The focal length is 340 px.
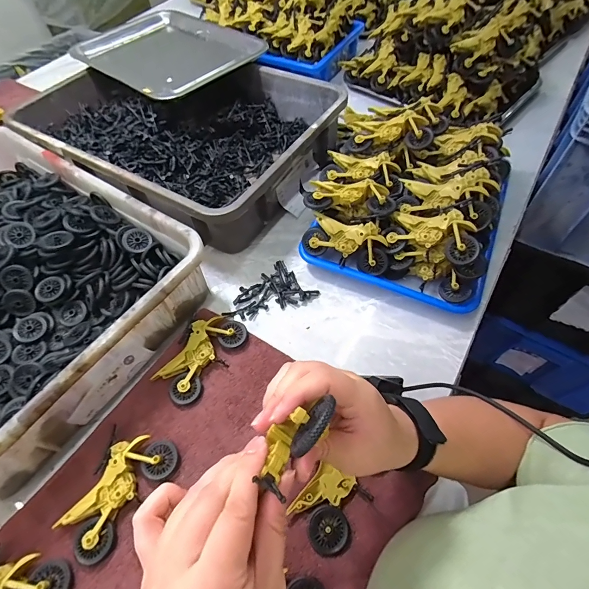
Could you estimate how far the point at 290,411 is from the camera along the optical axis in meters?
0.210

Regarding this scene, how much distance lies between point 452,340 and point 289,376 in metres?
0.284

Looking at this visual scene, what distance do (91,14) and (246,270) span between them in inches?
80.24

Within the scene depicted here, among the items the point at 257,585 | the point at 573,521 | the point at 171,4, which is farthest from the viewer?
the point at 171,4

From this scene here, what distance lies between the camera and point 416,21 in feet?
2.097

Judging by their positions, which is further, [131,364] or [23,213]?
[23,213]

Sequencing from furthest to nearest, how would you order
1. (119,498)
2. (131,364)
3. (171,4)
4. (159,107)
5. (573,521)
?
(171,4) > (159,107) > (131,364) > (119,498) > (573,521)

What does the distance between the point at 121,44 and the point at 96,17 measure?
1442 mm

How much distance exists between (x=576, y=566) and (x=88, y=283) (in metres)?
0.539

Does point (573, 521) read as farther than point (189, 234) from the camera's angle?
No

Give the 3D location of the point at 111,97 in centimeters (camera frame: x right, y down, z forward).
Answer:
(-37.5, -40.3, 70.3)

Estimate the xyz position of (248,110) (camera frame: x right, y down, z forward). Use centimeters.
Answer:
(-8.7, -34.7, 64.8)

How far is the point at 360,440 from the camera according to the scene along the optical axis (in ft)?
0.762

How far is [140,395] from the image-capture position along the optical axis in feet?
1.345

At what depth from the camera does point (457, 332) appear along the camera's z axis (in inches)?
17.32

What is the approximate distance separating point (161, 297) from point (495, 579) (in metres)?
0.371

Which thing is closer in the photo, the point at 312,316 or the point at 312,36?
the point at 312,316

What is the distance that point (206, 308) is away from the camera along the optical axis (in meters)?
0.474

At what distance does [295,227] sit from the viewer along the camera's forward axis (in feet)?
1.823

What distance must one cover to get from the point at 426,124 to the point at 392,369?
0.345 metres

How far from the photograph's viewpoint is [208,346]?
16.66 inches

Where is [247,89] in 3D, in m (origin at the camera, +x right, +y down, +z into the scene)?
(-0.091, -0.397, 0.667)

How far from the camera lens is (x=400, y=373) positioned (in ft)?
1.361
